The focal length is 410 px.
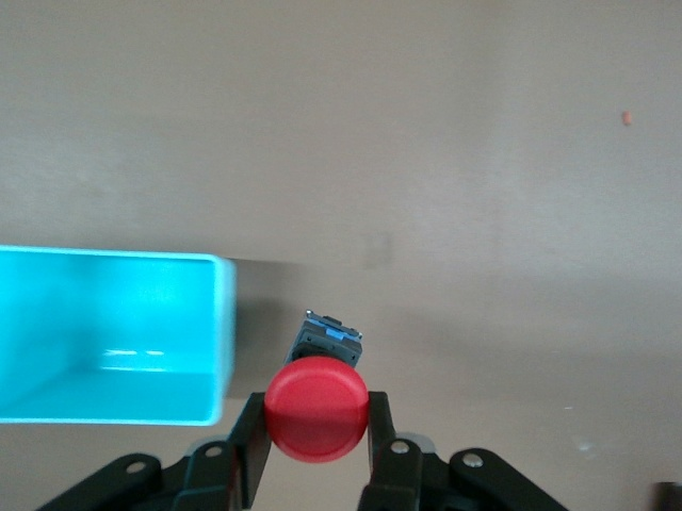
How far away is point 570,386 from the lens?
1.138 ft

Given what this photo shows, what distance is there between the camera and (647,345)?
0.347 metres

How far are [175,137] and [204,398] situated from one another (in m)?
0.195

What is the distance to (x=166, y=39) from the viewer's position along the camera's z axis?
307 millimetres

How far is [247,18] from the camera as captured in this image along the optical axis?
309 millimetres

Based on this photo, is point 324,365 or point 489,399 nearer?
point 324,365

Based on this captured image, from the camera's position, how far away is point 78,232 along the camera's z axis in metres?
0.315

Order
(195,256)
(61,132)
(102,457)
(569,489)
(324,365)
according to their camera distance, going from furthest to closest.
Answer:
(569,489) > (102,457) > (61,132) > (195,256) > (324,365)

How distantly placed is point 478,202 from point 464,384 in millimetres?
150

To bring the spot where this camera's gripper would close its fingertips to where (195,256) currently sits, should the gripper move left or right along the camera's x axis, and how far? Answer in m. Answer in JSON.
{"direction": "left", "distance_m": 0.081}

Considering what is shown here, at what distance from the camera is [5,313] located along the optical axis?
0.879 feet

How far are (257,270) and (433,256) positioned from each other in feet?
0.460

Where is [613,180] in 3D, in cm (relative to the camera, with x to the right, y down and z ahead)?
(22.0, -6.5, 33.4)

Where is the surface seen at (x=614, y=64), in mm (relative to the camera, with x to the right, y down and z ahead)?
(215, -156, 326)

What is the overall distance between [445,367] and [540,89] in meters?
0.236

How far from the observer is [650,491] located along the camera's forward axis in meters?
0.358

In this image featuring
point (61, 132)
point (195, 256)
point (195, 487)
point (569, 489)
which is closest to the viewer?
point (195, 487)

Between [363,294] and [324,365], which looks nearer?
[324,365]

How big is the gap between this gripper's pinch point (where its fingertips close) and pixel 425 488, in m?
0.067

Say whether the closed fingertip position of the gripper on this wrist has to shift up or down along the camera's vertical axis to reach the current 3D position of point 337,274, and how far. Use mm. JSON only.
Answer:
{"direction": "up", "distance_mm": 51}

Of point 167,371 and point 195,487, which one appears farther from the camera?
point 167,371

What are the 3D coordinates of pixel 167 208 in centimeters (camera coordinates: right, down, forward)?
(-13.6, -4.0, 31.7)

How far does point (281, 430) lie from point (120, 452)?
260 mm

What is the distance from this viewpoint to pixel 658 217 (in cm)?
33.9

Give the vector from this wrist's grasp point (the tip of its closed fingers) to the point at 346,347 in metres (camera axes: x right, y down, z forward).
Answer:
(0.011, -0.022, 0.026)

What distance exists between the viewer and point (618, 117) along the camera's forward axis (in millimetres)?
330

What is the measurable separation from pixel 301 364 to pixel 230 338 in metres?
0.187
